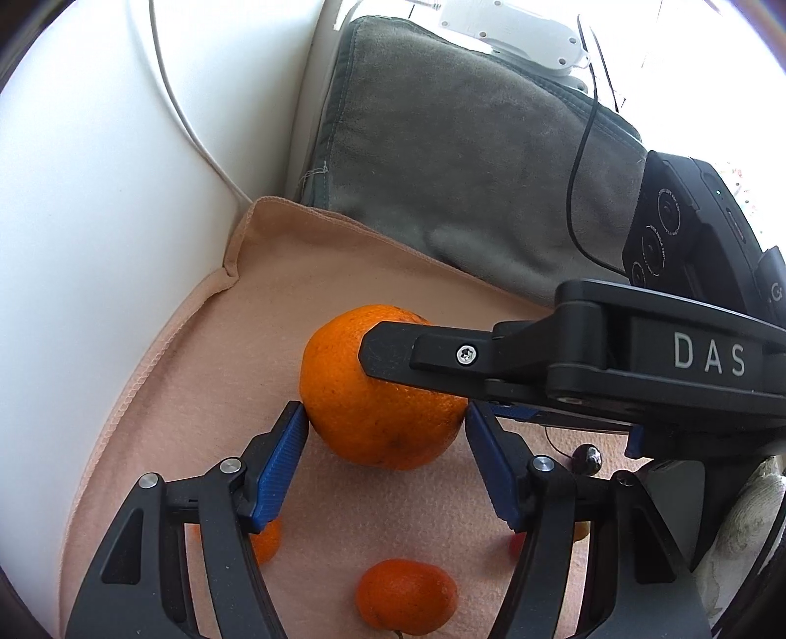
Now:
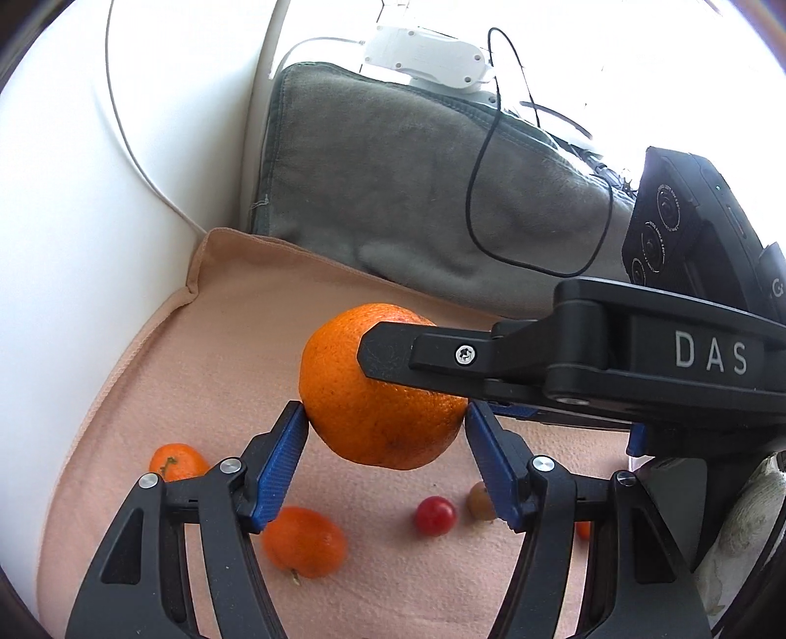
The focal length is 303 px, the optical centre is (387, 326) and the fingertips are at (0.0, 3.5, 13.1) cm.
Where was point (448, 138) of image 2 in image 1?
[543, 120]
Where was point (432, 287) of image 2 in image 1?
[510, 282]
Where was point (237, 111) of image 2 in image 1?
[294, 62]
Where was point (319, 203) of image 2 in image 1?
[387, 176]
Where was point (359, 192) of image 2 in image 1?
[438, 168]
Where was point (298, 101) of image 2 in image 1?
[372, 56]
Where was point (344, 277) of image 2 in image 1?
[415, 265]
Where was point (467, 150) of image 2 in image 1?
[564, 137]
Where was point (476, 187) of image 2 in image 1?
[575, 179]
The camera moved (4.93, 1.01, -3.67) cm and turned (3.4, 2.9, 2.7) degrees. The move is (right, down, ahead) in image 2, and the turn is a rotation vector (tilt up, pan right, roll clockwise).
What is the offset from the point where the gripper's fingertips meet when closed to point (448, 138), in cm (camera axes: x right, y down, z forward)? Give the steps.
Same point in image 1: (543, 120)
Lens distortion: too large to triangulate
Depth by eye ≈ 21.4 cm
Right of the camera ≈ 5.0 cm
Down from the camera ≈ -15.7 cm
From the fingertips = (right, down, depth) − fingertips = (5.0, -15.7, 21.4) − (0.0, 3.5, 13.1) = (5.0, -19.2, 8.3) cm
Would the fingertips close on that exact spot? no
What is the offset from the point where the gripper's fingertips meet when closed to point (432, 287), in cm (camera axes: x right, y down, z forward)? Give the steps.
Same point in image 1: (510, 282)
Lens distortion: too large to triangulate
Depth by eye ≈ 29.5 cm
Right of the camera = (x − centre x) × depth / focal length = (432 − 387) × 29.5 / 303 = 4.4 cm
Down from the camera = (y − centre y) × depth / focal length = (287 − 326) × 29.5 / 303 = -3.8 cm
From the fingertips = (right, down, depth) − fingertips = (4.4, -3.8, 29.5) − (0.0, 3.5, 13.1) = (4.4, -7.3, 16.4) cm
Would the fingertips close on that exact spot? no
